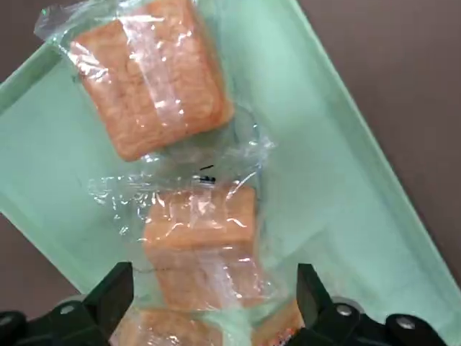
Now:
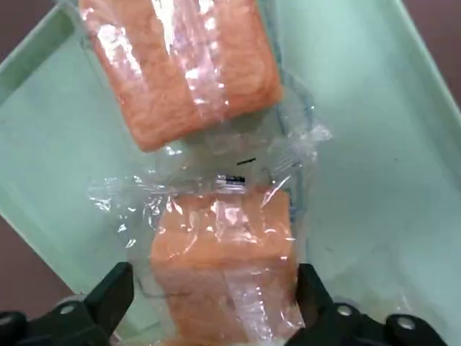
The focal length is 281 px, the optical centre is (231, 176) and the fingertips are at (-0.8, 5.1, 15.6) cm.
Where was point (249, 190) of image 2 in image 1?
[217, 188]
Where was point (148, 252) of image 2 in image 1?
[138, 237]
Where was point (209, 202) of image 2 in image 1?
[185, 198]
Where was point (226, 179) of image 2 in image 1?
[200, 179]
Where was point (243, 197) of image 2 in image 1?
[212, 193]
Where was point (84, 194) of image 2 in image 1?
[78, 192]
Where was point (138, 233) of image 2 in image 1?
[129, 221]
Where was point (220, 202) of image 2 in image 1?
[193, 198]
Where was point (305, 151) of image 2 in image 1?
[255, 160]
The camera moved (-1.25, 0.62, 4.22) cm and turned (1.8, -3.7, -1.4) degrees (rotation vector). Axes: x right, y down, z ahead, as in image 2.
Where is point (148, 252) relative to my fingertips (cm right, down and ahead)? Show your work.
Match in image 1: (138, 237)
Lens distortion: small
With the camera's turn undone = (138, 237) rotated by (-1.8, 3.7, 1.4) degrees = (156, 243)
Parallax in y = 243 - 252 = -9 px, too small to triangulate
Estimated depth ≈ 19.4 cm
Right of the camera = (x - centre x) * depth / focal length = (148 - 231) * 19.4 / 281 = -5.7 cm
Down from the camera = (y - centre y) * depth / focal length = (252 - 176) * 19.4 / 281 = 5.2 cm
Offset = (right, down, depth) - fingertips = (-5.7, 5.2, 19.4) - (-0.8, 5.1, 15.6) = (-4.9, 0.1, 3.8) cm
Between the fingers? no
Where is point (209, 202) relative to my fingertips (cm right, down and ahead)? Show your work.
Match in image 1: (185, 198)
Lens distortion: small, but there's too little parallax to triangulate reliably
Estimated depth ≈ 13.8 cm
Right of the camera = (x - centre x) * depth / focal length = (209 - 231) * 13.8 / 281 = -1.1 cm
Down from the camera = (y - centre y) * depth / focal length = (202 - 176) * 13.8 / 281 = 1.3 cm
Offset = (right, down, depth) - fingertips = (-1.1, 1.3, 13.8) - (-0.8, 5.1, 15.6) = (-0.3, -3.8, -1.8) cm
Between the fingers? no
